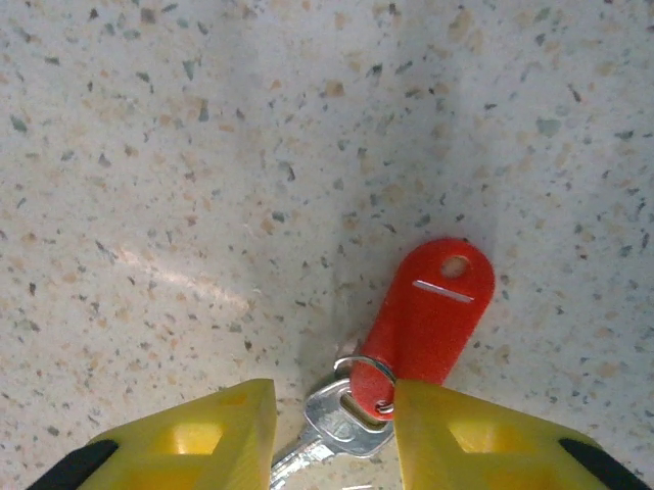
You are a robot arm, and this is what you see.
Trimming the image from the bottom edge upward, which of the red tag seen at (x=433, y=306) or the silver key seen at (x=332, y=423) stays visible longer?
=> the red tag
Could the gripper sweep through the whole right half of the photo and hit the red tag seen at (x=433, y=306)?
=> yes
Would a person facing the camera see the silver key seen at (x=332, y=423) to the left of the red tag seen at (x=433, y=306)?
=> no
Treating the picture as a map oriented with south at the top, which is further south: the red tag seen at (x=433, y=306) or the silver key seen at (x=332, y=423)?
=> the red tag
